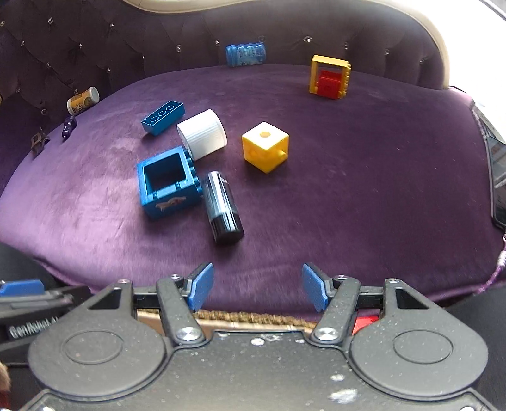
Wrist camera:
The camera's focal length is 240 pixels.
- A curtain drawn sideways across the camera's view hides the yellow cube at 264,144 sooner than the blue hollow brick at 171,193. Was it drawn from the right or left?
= right
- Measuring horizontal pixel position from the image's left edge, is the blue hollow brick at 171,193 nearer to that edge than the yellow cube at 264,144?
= yes
